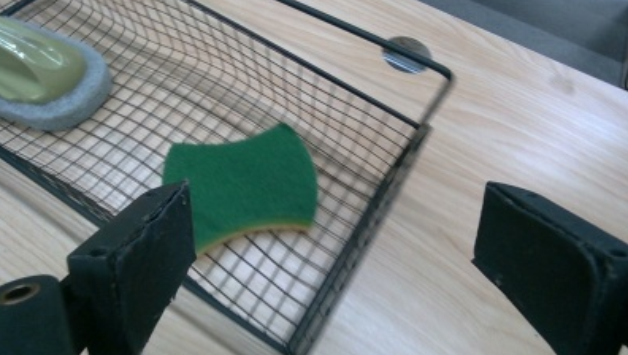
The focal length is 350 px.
How far back from the lens is the point at <547, 38> (m)? Tell me briefly.
Maybe 1.293 m.

Compared with the point at <398, 130>, is the green scouring sponge at <243, 184> farther from the camera? Answer yes or no.
No.

From the camera, how far is the point at <118, 175> (m)? Tell me briefly.
It's 0.247 m away.

distance from camera to the point at <416, 278> (m)? Tell me briefly.
Roughly 0.237 m from the viewpoint.

How far do you reckon the green scouring sponge at <243, 184> is from the point at <398, 130> (m)? Tell me briefly.
0.138 m

Measure the straight-line distance from the point at <221, 148> to the point at <547, 38>. In m, please. Tell me briefly.
Around 1.480 m, point to point.

